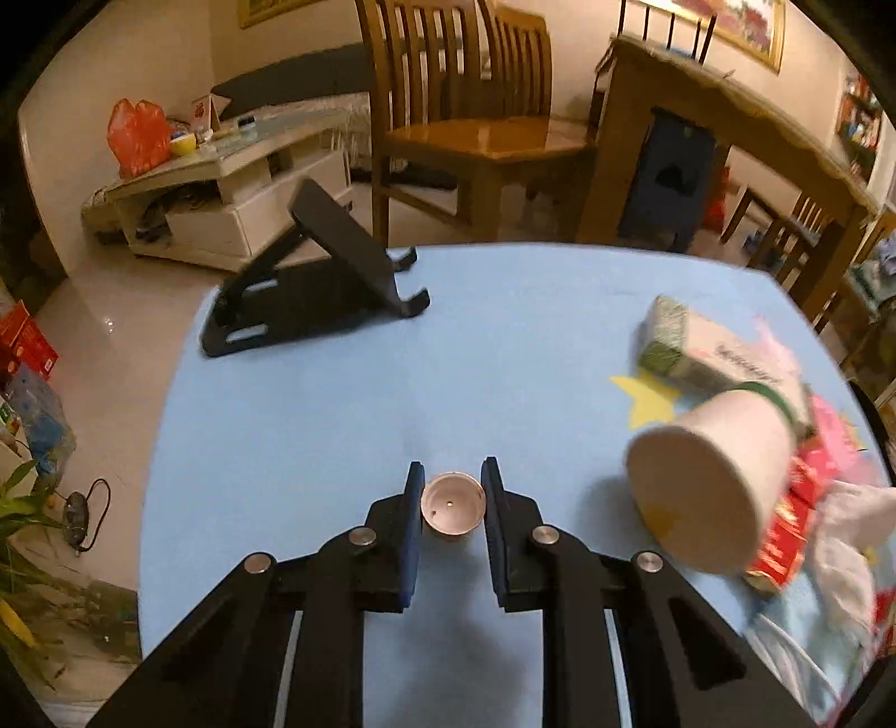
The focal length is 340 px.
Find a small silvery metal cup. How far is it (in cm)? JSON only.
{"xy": [451, 507], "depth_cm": 10.7}
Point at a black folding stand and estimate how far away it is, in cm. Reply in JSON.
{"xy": [314, 285], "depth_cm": 20.8}
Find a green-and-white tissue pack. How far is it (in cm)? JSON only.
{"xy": [712, 348], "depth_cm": 17.6}
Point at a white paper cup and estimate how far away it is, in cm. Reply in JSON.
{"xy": [712, 476], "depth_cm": 9.2}
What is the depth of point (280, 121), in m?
0.871
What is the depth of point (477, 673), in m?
0.100
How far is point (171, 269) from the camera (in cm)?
106.6
